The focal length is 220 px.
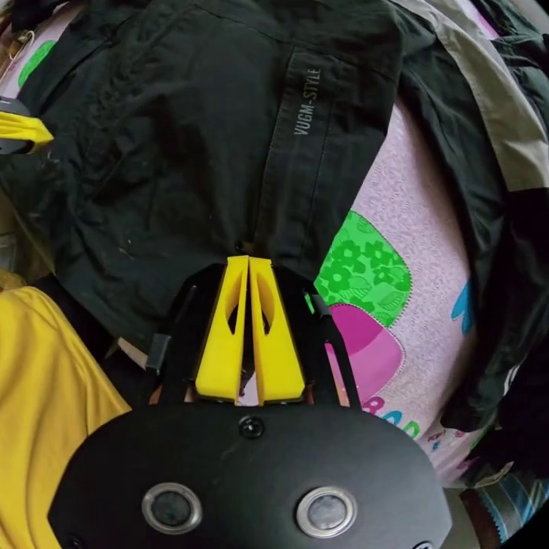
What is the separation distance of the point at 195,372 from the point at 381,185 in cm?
22.2

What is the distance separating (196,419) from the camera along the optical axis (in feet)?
0.151

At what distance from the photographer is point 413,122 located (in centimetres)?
17.7

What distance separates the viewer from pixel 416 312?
0.222 m

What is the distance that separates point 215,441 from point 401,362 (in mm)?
267

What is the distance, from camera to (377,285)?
0.216 metres

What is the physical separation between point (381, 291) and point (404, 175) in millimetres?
124

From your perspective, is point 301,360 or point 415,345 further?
point 415,345

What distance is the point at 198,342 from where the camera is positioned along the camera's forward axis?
0.071m

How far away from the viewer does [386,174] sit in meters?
0.193

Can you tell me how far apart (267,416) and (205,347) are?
0.104 ft

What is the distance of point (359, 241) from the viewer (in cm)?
20.6

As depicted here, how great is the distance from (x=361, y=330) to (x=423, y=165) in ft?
0.630

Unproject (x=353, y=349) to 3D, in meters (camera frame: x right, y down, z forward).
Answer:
(0.089, 0.083, 0.228)

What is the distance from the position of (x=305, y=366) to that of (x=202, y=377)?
0.108 feet

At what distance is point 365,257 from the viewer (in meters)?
0.210

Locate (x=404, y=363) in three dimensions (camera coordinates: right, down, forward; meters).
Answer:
(0.163, 0.111, 0.236)

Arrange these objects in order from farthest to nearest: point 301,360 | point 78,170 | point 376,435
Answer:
1. point 78,170
2. point 301,360
3. point 376,435

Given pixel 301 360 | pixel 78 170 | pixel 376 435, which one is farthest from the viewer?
pixel 78 170

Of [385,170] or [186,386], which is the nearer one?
[186,386]

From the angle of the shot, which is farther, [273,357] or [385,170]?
[385,170]

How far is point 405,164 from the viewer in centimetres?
19.1

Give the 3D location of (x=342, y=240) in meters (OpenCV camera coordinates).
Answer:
(0.066, -0.032, 0.205)
